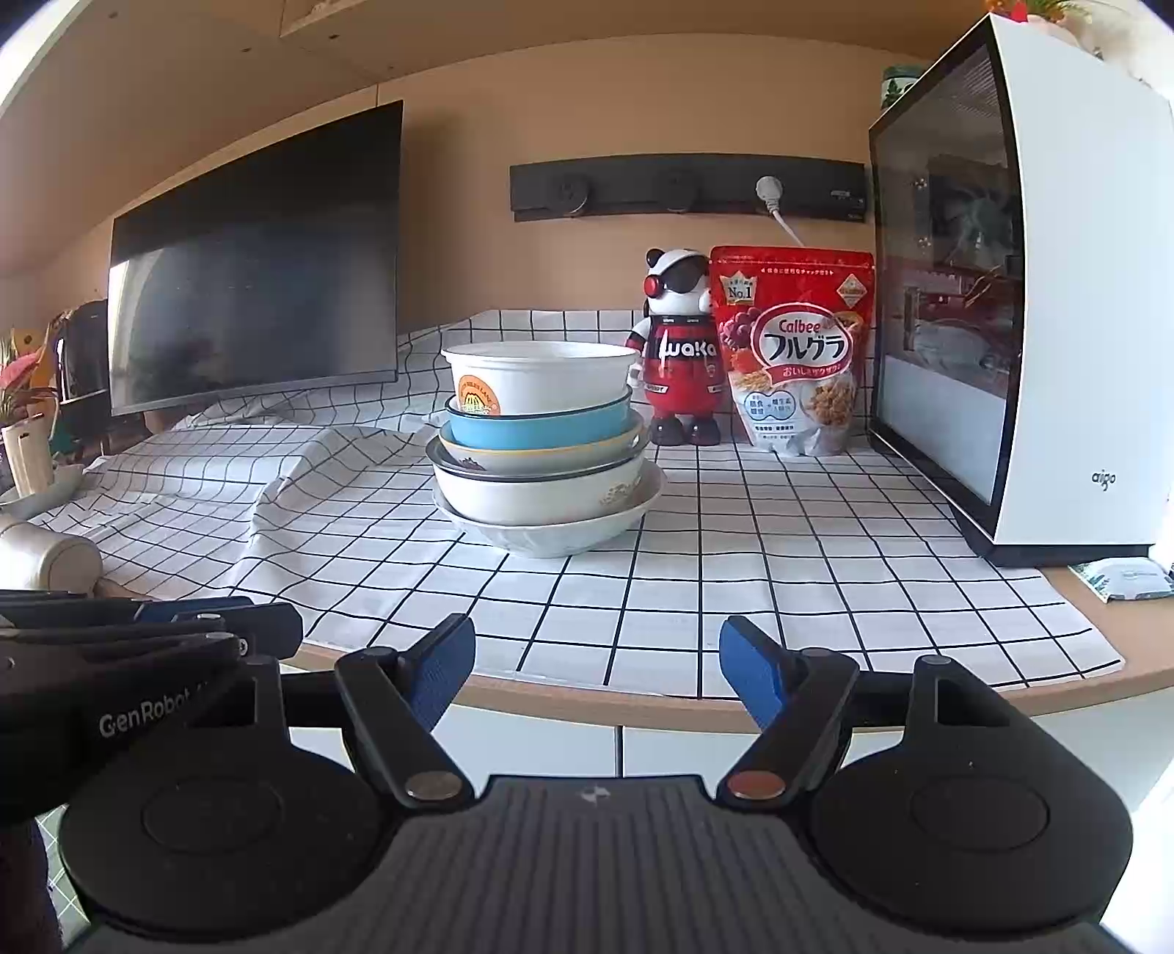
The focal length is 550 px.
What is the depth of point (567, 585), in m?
0.362
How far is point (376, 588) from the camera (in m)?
0.359
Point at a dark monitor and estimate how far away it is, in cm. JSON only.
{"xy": [254, 279], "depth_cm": 70.8}
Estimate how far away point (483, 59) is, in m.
0.635
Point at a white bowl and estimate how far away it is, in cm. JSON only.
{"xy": [495, 376], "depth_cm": 34.5}
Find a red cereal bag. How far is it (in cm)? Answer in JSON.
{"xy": [792, 312], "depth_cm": 59.7}
